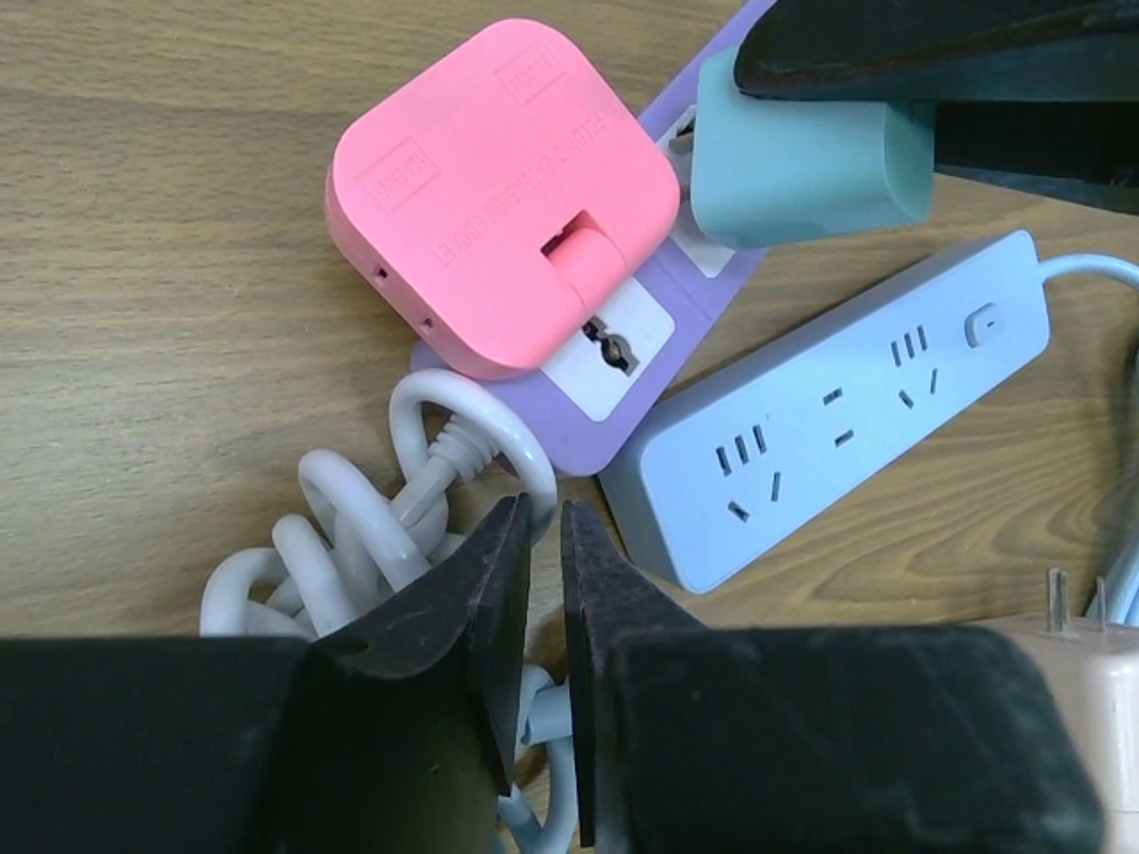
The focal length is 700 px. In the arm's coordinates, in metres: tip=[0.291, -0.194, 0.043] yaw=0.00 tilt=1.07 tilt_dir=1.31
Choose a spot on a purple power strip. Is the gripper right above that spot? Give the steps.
Purple power strip: pixel (579, 440)
Where the gripper would land: (547, 512)
Gap right in the picture ~ 0.009 m
Gap up in the picture ~ 0.016 m
Picture right, in the arm's axes = (cos(yaw), sin(yaw)) = (cos(0.00), sin(0.00)) = (1.000, 0.000)
Picture up, in the arm's axes = (-sin(yaw), cos(yaw)) = (0.000, 1.000)
Move = gap right * picture right + gap up * picture up = 0.009 * (1.000, 0.000) + 0.016 * (0.000, 1.000) = (0.009, 0.016) m
New position = tip + move = (0.291, -0.194) + (0.009, 0.016) = (0.300, -0.178) m
Length of the move = sqrt(0.009**2 + 0.016**2) = 0.018 m
Lined up (within 0.02 m)? 0.018 < 0.02, so yes
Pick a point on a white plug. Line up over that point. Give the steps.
White plug: pixel (1086, 657)
Where the gripper would land: (547, 512)
Gap right in the picture ~ 0.166 m
Gap up in the picture ~ -0.043 m
Picture right, in the arm's axes = (cos(yaw), sin(yaw)) = (cos(0.00), sin(0.00)) = (1.000, 0.000)
Picture up, in the arm's axes = (-sin(yaw), cos(yaw)) = (0.000, 1.000)
Move = gap right * picture right + gap up * picture up = 0.166 * (1.000, 0.000) + (-0.043) * (0.000, 1.000) = (0.166, -0.043) m
New position = tip + move = (0.291, -0.194) + (0.166, -0.043) = (0.457, -0.237) m
Length of the move = sqrt(0.166**2 + (-0.043)**2) = 0.171 m
Already lined up (within 0.02 m)? 0.171 >= 0.02, so no
